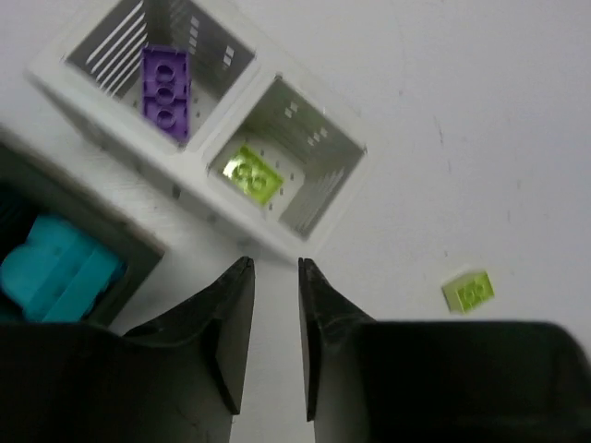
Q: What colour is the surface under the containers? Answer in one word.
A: White
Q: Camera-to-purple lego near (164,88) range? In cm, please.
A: The range from the camera to the purple lego near (164,88) is 25.3 cm.
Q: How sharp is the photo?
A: The photo is rather soft and blurry.
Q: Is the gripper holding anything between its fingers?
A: No, it's empty.
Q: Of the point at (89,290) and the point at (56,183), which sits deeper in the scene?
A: Between the point at (89,290) and the point at (56,183), the one lying at greater depth is the point at (89,290).
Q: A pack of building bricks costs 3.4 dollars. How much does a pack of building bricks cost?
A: A pack of building bricks costs 3.4 dollars.
